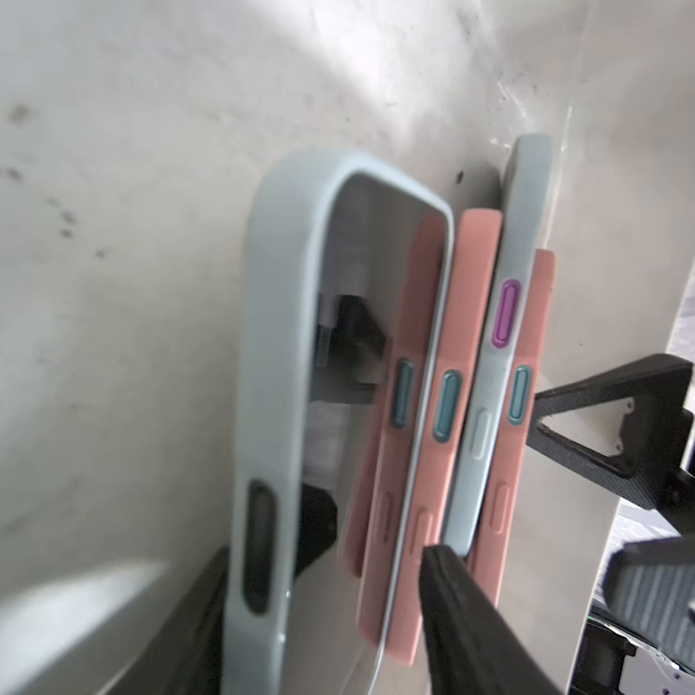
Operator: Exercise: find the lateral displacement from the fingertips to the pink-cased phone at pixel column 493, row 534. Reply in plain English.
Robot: Laterally, the pink-cased phone at pixel column 493, row 534 lies away from the gripper tips by 4.8 cm to the right.
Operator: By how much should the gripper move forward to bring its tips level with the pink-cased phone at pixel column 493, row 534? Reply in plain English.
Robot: Moving straight along its axis, the tool tip reaches the level of the pink-cased phone at pixel column 493, row 534 after 1.8 cm.
